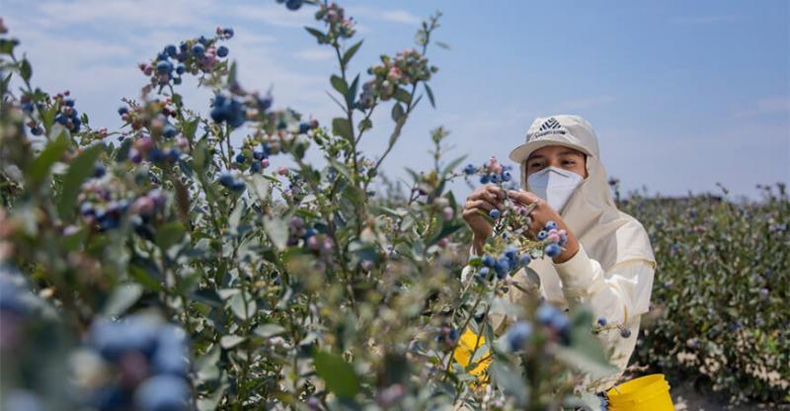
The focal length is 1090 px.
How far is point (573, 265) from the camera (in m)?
2.55
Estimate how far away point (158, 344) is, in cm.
131.8
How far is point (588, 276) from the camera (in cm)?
257.6
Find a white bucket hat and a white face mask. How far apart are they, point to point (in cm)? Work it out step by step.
White bucket hat: pixel (558, 136), depth ≈ 285.8 cm
White face mask: pixel (554, 185), depth ≈ 283.5 cm
Gap across the image ≈ 12.8 cm
Depth gap = 285.8 - 283.5 = 2.3 cm
Total distance = sqrt(gap across the image^2 + depth gap^2) = sqrt(12.8^2 + 2.3^2) = 13.0 cm
